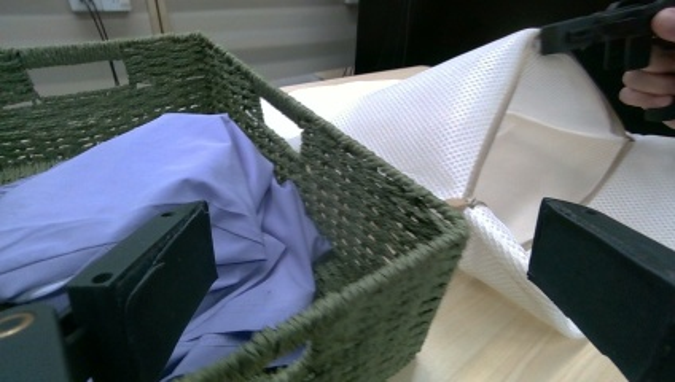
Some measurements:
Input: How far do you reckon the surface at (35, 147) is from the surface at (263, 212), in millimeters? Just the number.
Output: 264
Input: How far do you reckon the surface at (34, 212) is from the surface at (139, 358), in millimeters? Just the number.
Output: 193
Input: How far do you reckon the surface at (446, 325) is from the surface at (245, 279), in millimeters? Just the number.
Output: 151
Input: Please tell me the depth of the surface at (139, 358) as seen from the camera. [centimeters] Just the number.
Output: 6.1
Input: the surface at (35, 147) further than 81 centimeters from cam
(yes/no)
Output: No
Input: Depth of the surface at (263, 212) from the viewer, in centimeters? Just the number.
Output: 28.1
